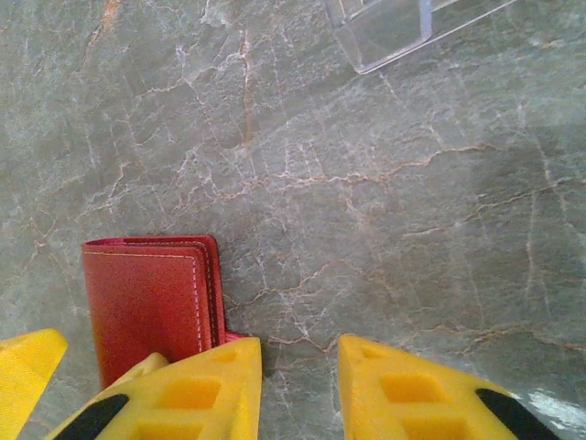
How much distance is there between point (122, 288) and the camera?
6.05 inches

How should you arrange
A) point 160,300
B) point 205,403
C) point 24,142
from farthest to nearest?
point 24,142 → point 160,300 → point 205,403

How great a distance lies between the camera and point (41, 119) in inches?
8.21

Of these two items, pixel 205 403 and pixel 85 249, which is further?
pixel 85 249

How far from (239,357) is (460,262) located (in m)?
0.066

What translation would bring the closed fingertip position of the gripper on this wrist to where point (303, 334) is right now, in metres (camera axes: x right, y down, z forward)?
(0.002, 0.008, 0.038)

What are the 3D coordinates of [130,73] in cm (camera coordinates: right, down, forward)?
(-7.7, -6.6, 16.4)

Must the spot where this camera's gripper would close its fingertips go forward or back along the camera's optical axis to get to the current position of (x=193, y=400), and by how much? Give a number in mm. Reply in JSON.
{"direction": "back", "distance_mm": 21}

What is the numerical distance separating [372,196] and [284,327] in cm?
6.0

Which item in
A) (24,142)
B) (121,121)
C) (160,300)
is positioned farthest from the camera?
(24,142)

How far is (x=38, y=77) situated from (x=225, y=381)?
0.729ft

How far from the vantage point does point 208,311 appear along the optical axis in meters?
0.140

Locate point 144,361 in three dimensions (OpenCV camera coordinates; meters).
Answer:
(-0.059, 0.056, 0.137)

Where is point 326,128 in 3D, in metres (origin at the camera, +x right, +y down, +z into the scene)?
(0.010, -0.029, 0.118)

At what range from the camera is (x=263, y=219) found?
135mm

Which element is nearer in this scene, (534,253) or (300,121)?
(534,253)

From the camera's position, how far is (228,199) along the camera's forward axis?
0.142 metres

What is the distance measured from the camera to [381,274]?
11.3 cm

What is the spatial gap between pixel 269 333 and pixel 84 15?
17.8 cm

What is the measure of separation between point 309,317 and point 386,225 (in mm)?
45

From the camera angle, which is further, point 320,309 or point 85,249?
point 85,249

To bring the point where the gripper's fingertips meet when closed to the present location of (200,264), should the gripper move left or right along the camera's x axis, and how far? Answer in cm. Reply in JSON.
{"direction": "left", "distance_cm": 3.7}

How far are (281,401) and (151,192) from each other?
10.7cm

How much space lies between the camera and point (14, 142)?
0.228 m

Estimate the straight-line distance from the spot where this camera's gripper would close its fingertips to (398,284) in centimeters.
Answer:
3.9

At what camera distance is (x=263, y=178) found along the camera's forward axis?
0.435ft

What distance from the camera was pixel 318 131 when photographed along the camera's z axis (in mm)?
119
